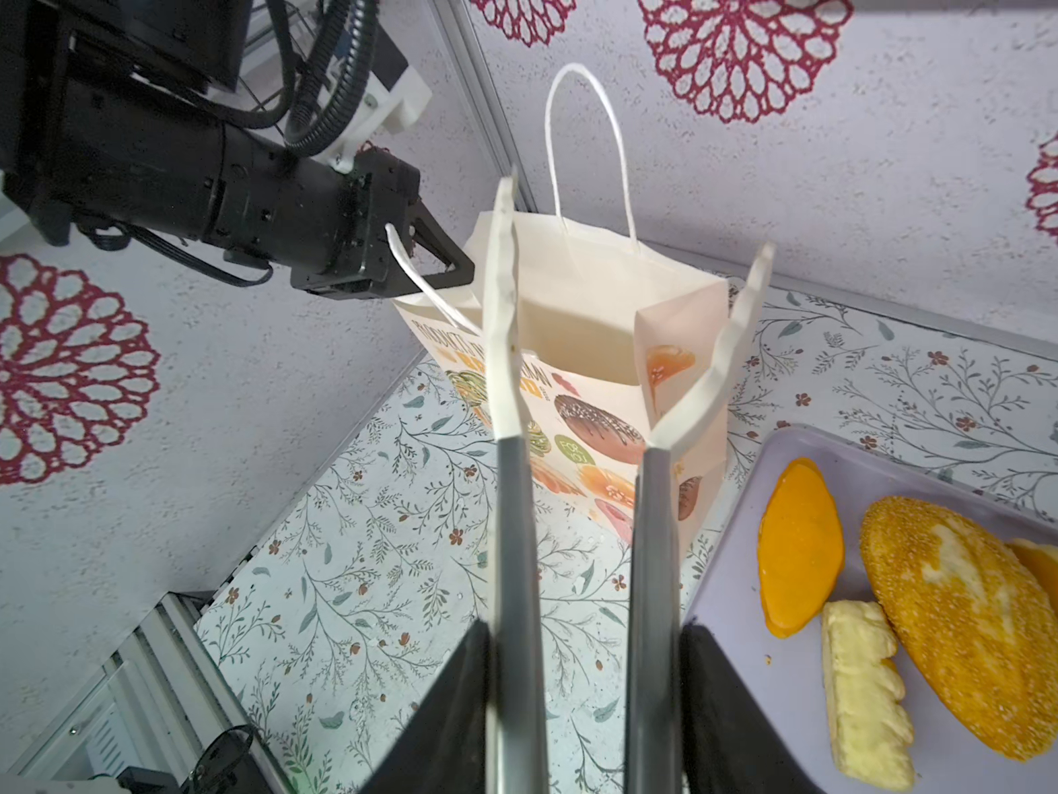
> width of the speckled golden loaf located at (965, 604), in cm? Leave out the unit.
9.5
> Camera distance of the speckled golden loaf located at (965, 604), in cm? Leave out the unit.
30.8
